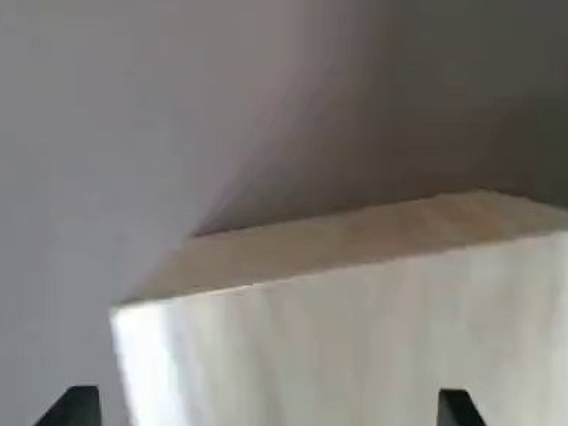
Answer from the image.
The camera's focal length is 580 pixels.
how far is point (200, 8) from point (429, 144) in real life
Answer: approximately 22.4 cm
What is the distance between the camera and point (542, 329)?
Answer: approximately 29.6 cm
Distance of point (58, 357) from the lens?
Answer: approximately 51.7 cm
